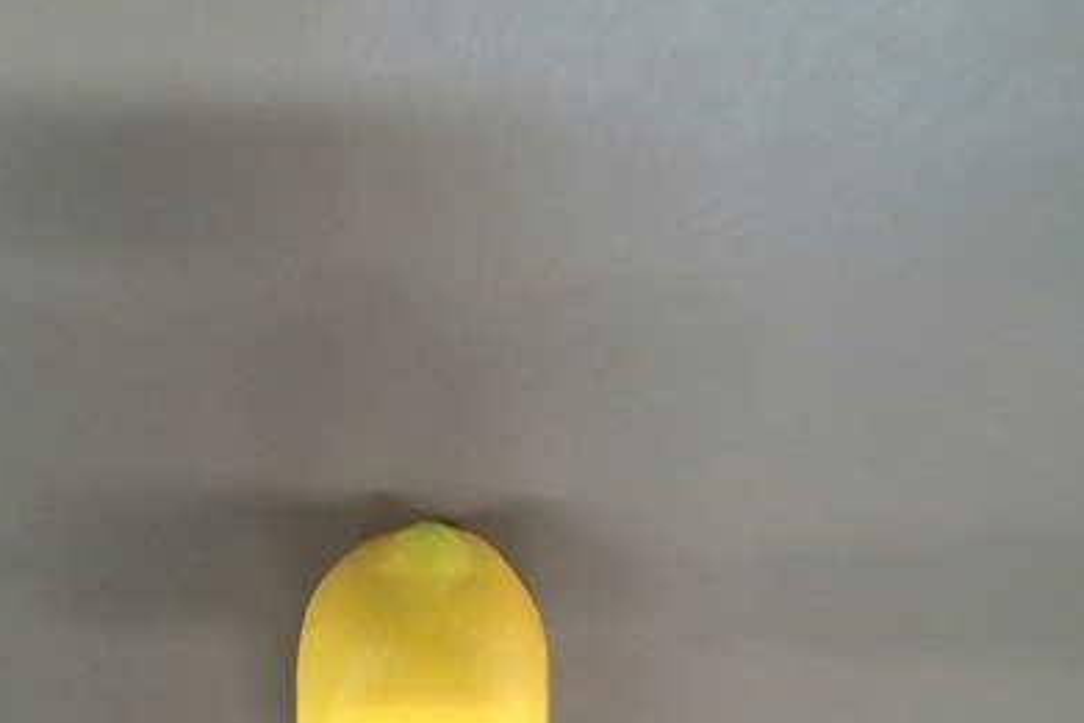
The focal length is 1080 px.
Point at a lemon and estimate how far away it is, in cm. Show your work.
Location: (422, 652)
Opposite edges: (298, 703), (547, 703)
Size in the image = 547 − 298 = 249 px
Physical size ≈ 5.4 cm
Distance = focal length × physical size / size in the image = 1080 × 5.4 / 249 = 23.4 cm
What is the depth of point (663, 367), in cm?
25.2
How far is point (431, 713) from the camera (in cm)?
22.3
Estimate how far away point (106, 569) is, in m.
0.275
